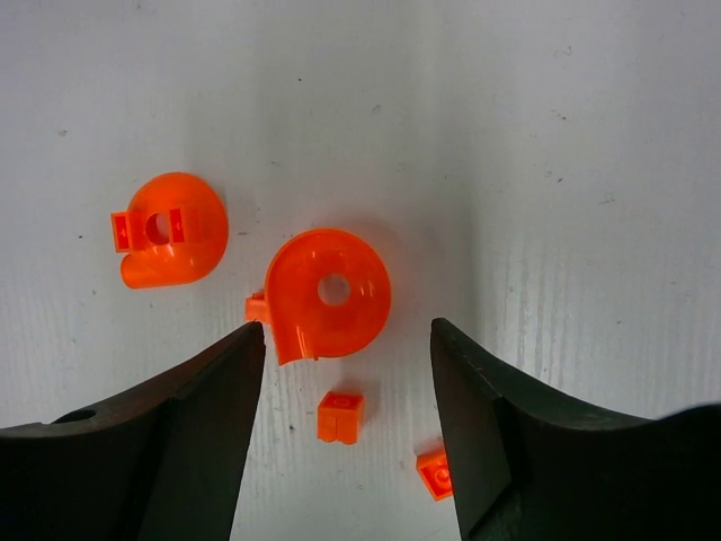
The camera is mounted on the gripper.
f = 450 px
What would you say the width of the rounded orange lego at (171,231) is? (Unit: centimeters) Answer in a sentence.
The estimated width of the rounded orange lego at (171,231) is 4.4 cm.
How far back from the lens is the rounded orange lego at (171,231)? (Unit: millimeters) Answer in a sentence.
The rounded orange lego at (171,231) sits 171 mm from the camera.
